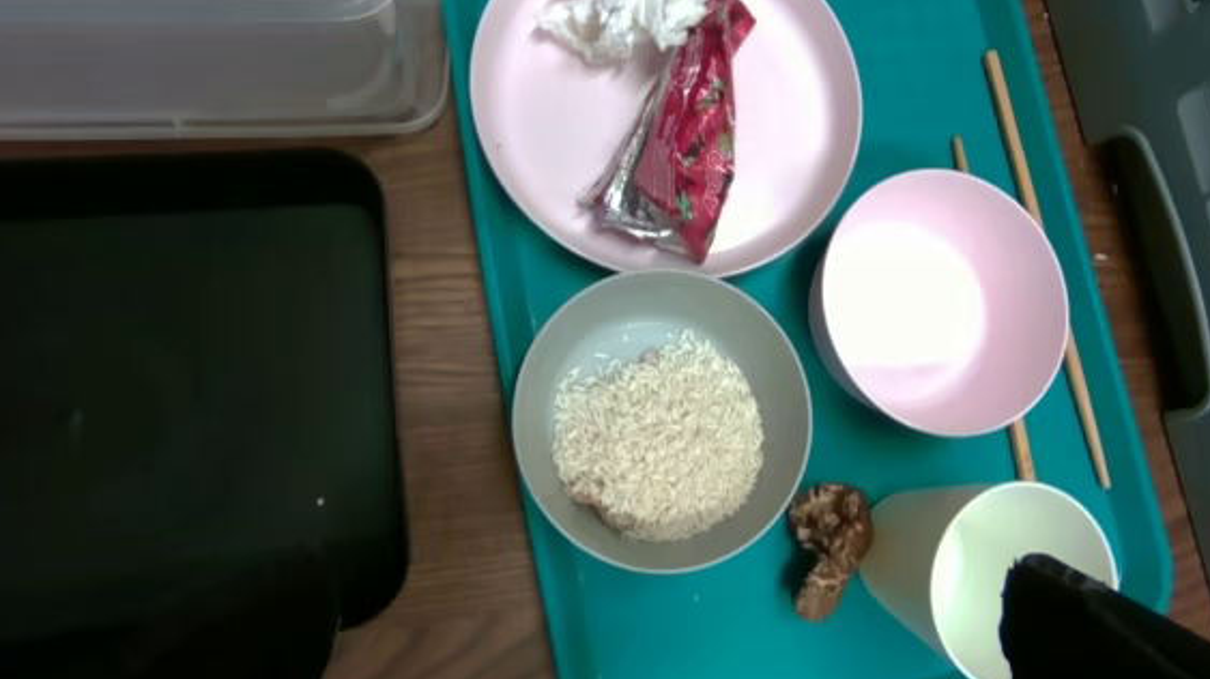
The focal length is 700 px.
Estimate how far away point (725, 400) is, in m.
0.32
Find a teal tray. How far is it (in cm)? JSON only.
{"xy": [678, 645], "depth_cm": 31.0}
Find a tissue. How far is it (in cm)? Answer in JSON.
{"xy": [635, 5], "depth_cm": 31.9}
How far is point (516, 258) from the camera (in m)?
0.32
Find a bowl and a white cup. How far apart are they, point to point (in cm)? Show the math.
Bowl: at (635, 310), depth: about 31.2 cm
White cup: at (920, 585), depth: about 25.5 cm
Gap in the image plane: about 14.9 cm
Depth gap = 31.2 - 25.5 = 5.7 cm
Straight-line distance = sqrt(gap in the image plane^2 + depth gap^2) = sqrt(14.9^2 + 5.7^2) = 16.0 cm
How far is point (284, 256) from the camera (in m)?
0.30
